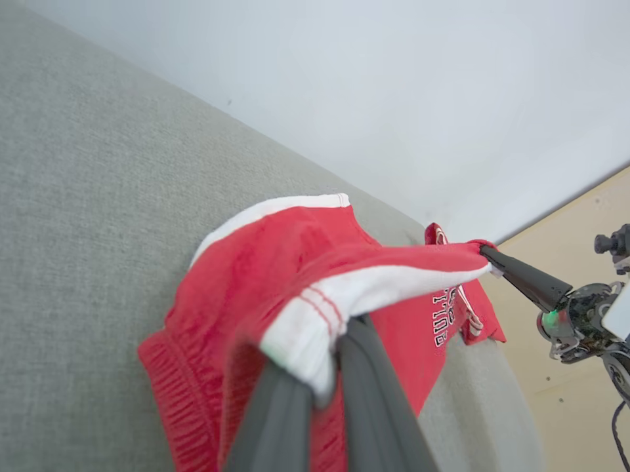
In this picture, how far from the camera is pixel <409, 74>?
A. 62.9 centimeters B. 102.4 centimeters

A. 62.9 centimeters

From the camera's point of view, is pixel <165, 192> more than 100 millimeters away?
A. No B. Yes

B. Yes

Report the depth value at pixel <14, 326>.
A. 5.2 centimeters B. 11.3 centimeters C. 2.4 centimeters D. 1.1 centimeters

B. 11.3 centimeters

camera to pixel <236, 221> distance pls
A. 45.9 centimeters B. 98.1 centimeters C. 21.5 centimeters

C. 21.5 centimeters

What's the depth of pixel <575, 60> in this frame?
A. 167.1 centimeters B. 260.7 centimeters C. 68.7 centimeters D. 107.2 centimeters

C. 68.7 centimeters

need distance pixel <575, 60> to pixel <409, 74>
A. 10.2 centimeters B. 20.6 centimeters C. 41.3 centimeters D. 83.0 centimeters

C. 41.3 centimeters

